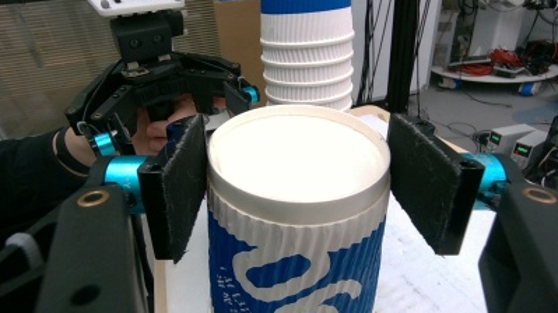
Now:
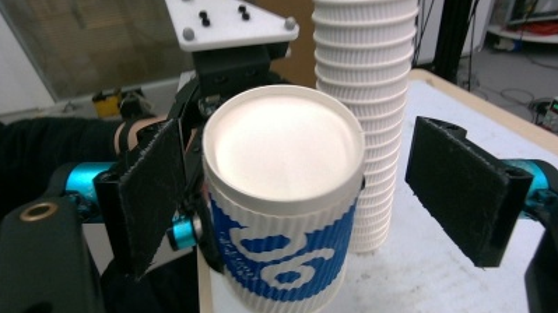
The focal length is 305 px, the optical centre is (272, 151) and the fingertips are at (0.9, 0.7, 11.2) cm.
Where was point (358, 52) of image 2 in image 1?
[305, 89]
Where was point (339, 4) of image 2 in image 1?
[284, 48]
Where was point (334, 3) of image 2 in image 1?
[280, 46]
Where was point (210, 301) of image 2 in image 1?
out of view
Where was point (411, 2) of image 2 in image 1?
[348, 45]
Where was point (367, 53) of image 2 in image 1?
[312, 90]
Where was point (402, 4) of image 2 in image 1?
[340, 47]
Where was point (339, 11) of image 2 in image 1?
[284, 54]
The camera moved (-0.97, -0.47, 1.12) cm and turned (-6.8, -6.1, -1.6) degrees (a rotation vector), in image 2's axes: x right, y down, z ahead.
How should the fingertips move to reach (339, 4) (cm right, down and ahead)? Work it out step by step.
Same point in image 1: (284, 48)
Lens distortion: small
Without the rotation = (284, 48) rotated by (6.8, 6.1, 1.6) degrees = (322, 5)
Disparity in x = 322 − 339 = -17 px
Pixels from centre = 322 − 272 = 50 px
Depth = (focal length × move right − pixels from centre × move ahead) ÷ disparity = (305 × (-0.97) − 50 × 1.12) ÷ (-17) = (-295.85 − 56) ÷ (-17) = -351.85 ÷ (-17) = 20.7 cm
Right of the camera = (x − centre x) × depth ÷ focal length = (339 − 272) × 20.7 ÷ 305 = 4.5 cm
Down from the camera = (y − centre y) × depth ÷ focal length = (4 − 151) × 20.7 ÷ 305 = -10.0 cm
Offset = (right, down, depth) − fingertips = (4.5, -10.0, 20.7) − (0.9, 0.7, 11.2) = (3.6, -10.7, 9.5) cm
Between the fingers? no
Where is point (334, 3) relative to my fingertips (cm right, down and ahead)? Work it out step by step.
Same point in image 1: (280, 46)
Lens distortion: small, but the shift is too small to rely on once the turn is undone
Depth by eye ≈ 20.9 cm
Right of the camera = (x − centre x) × depth ÷ focal length = (334 − 272) × 20.9 ÷ 305 = 4.2 cm
Down from the camera = (y − centre y) × depth ÷ focal length = (3 − 151) × 20.9 ÷ 305 = -10.1 cm
Offset = (right, down, depth) − fingertips = (4.2, -10.1, 20.9) − (0.9, 0.7, 11.2) = (3.3, -10.8, 9.7) cm
Between the fingers? no
